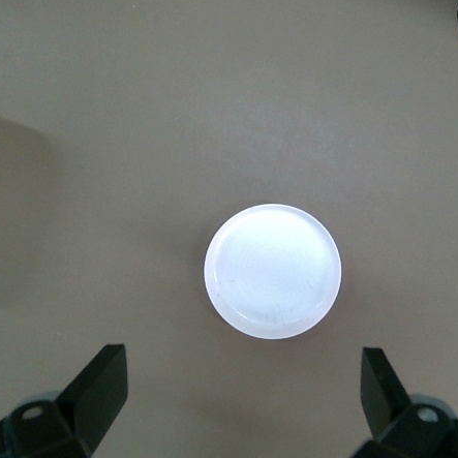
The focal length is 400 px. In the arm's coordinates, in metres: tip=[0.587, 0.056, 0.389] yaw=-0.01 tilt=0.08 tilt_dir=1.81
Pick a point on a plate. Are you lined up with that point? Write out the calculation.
Plate: pixel (273, 261)
Going straight down, the gripper lands at: (270, 244)
Offset right in the image: about 0.004 m
Offset up in the image: about -0.023 m
Image right, in the arm's axes = (cos(yaw), sin(yaw)) = (cos(-0.01), sin(-0.01)) = (1.000, -0.010)
Image up, in the arm's axes = (-sin(yaw), cos(yaw)) = (0.010, 1.000)
Move = offset right * image right + offset up * image up = 0.004 * (1.000, -0.010) + (-0.023) * (0.010, 1.000) = (0.004, -0.023) m
Target = tip + move = (0.587, 0.056) + (0.004, -0.023) = (0.591, 0.033) m
Length of the move = sqrt(0.004^2 + (-0.023)^2) = 0.023 m
Lined up (within 0.02 m)? 0.023 >= 0.02, so no
